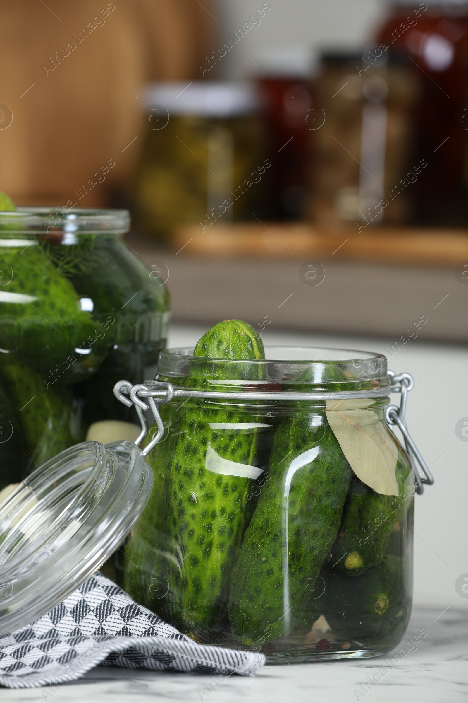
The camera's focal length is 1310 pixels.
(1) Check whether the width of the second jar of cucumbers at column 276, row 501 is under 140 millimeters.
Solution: Yes
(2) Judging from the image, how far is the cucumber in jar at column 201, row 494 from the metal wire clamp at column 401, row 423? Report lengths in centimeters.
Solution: About 9 centimeters apart.
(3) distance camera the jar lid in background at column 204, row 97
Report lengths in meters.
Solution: It's about 1.12 meters away.
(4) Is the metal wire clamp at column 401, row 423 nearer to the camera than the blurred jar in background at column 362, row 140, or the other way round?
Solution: the metal wire clamp
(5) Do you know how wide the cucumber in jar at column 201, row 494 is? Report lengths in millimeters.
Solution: I'd put it at 38 millimeters.
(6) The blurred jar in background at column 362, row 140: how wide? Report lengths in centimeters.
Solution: Close to 8 centimeters.
